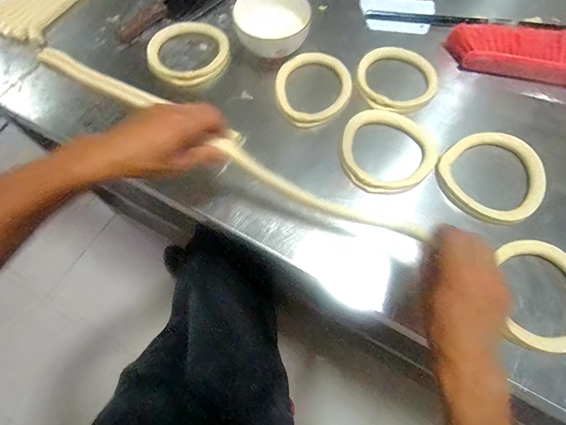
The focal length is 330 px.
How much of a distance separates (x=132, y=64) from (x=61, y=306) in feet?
3.62

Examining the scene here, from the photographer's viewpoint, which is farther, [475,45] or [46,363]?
[46,363]

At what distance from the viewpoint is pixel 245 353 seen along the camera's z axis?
2.038ft

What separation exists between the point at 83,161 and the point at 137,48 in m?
0.47

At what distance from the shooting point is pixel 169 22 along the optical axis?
2.312 feet

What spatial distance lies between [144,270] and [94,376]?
1.456ft

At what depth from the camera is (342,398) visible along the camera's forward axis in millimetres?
1218

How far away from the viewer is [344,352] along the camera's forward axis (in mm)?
1272

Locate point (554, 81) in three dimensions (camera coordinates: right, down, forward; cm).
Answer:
(51.3, -24.8, 62.5)

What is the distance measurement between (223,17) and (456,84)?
51.5 centimetres

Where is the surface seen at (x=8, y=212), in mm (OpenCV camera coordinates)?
(-275, 0, 332)

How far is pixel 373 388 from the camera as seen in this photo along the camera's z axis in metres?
1.17

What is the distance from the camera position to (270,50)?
2.011 feet

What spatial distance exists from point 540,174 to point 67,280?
61.37 inches

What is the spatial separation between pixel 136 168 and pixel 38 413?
54.99 inches

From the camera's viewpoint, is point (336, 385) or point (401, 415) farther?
point (336, 385)

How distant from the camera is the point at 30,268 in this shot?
4.237ft

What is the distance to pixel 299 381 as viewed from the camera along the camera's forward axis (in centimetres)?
132.1

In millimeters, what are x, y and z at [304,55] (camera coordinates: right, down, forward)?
(41, -295, 622)

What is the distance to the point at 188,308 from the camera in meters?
0.65

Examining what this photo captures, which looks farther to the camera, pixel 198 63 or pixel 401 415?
pixel 401 415

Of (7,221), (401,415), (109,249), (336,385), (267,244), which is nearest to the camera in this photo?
(7,221)

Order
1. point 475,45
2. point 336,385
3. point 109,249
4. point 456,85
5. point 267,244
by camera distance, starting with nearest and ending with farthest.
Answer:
point 267,244
point 475,45
point 456,85
point 336,385
point 109,249
